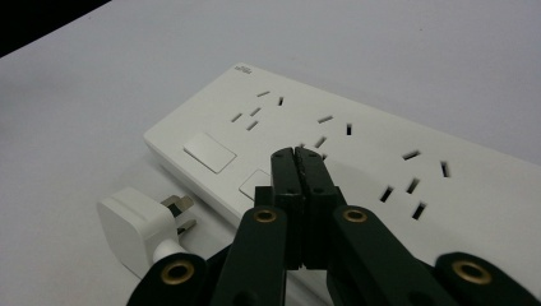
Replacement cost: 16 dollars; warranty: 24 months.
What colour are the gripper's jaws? The gripper's jaws are black.
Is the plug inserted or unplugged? Unplugged
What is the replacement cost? The replacement cost is 16 dollars.
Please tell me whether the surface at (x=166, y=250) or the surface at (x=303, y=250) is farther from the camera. The surface at (x=166, y=250) sits farther back.
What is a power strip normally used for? Powering several electrical devices
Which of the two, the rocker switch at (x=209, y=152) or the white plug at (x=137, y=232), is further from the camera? Farther: the rocker switch
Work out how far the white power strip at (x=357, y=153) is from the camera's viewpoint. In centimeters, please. About 12.4 cm.
